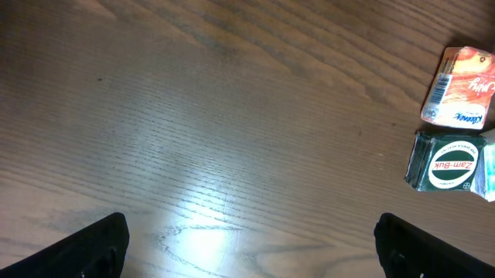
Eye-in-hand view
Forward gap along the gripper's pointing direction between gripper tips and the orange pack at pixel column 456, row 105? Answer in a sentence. The orange pack at pixel column 456, row 105 lies ahead of the gripper tips, along the gripper axis, by 160 mm.
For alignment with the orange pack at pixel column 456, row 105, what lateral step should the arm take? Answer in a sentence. For the fingers to line up with the orange pack at pixel column 456, row 105, the hand should shift 201 mm to the right.
